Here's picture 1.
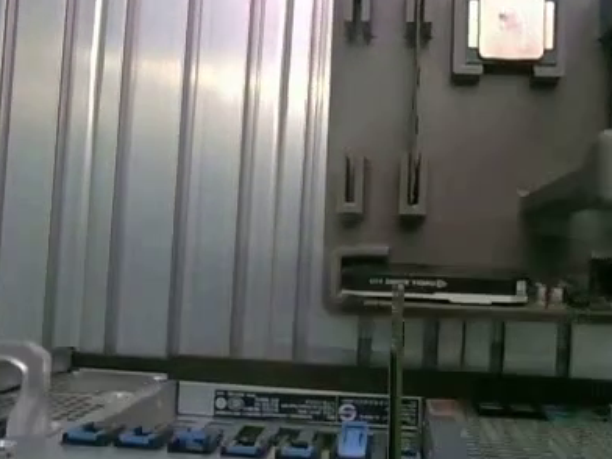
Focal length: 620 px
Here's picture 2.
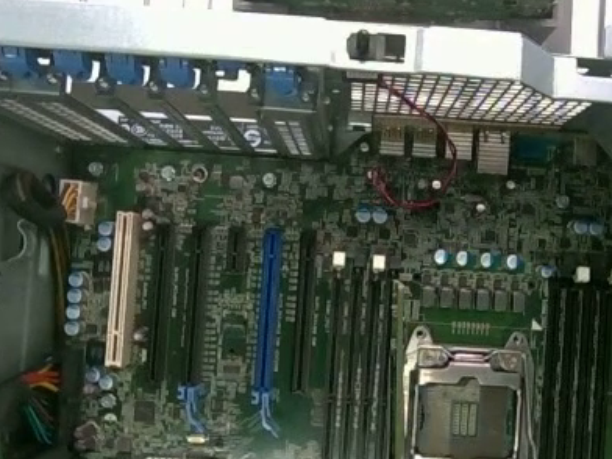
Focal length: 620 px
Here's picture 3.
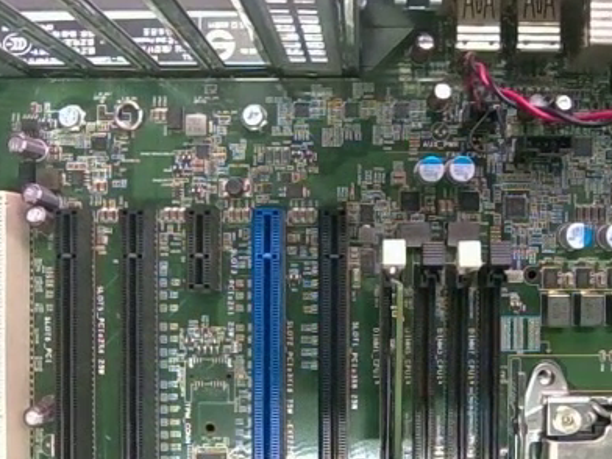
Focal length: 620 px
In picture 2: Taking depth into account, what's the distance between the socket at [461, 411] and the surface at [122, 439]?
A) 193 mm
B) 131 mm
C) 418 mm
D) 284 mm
A

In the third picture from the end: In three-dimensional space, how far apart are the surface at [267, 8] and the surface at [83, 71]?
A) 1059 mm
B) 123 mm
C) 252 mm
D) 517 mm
B

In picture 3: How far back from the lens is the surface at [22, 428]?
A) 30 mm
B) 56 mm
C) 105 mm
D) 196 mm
D

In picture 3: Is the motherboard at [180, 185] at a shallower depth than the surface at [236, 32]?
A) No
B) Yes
A

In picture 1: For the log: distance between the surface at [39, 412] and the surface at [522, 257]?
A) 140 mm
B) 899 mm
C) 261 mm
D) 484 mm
C

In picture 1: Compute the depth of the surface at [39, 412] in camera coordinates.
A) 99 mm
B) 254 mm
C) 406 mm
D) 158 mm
B

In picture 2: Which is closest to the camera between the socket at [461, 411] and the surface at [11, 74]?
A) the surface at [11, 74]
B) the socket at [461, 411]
A

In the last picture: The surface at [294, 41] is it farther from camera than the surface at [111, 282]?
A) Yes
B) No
B

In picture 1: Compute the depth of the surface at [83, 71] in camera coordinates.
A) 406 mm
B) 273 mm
A

